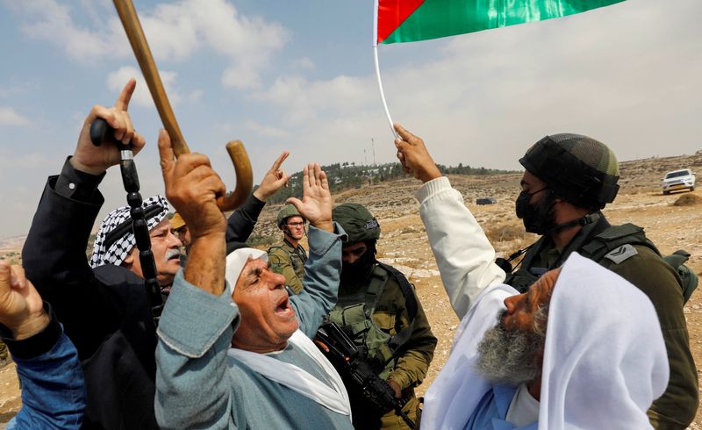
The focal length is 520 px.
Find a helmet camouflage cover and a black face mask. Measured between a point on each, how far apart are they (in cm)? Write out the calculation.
Helmet camouflage cover: at (575, 168), depth ≈ 143.7 cm
Black face mask: at (535, 211), depth ≈ 152.4 cm
Gap across the image ≈ 14.3 cm
Depth gap = 152.4 - 143.7 = 8.7 cm
Straight-line distance = sqrt(gap across the image^2 + depth gap^2) = sqrt(14.3^2 + 8.7^2) = 16.7 cm
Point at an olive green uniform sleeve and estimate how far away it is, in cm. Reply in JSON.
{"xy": [416, 341], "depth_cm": 201.6}
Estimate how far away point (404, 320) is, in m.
1.998
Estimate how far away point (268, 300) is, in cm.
120.1
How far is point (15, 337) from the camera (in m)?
0.876
